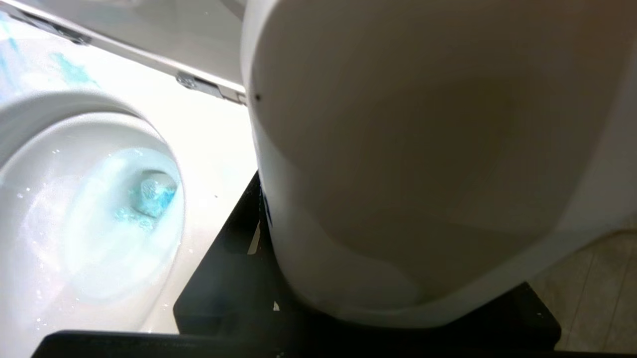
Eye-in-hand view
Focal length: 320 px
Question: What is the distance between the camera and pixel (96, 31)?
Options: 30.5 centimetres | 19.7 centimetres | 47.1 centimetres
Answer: 30.5 centimetres

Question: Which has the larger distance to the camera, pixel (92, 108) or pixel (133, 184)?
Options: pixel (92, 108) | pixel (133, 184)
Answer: pixel (133, 184)

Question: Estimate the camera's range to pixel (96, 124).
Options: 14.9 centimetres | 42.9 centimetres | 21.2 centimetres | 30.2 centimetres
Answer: 42.9 centimetres

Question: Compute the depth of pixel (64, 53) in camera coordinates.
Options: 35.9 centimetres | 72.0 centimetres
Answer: 35.9 centimetres

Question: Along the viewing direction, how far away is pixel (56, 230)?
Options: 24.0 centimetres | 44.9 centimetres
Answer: 44.9 centimetres

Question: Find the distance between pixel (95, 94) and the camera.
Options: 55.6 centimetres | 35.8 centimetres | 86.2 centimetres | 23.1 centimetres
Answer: 35.8 centimetres

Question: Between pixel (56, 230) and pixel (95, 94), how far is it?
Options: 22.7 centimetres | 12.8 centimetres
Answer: 22.7 centimetres

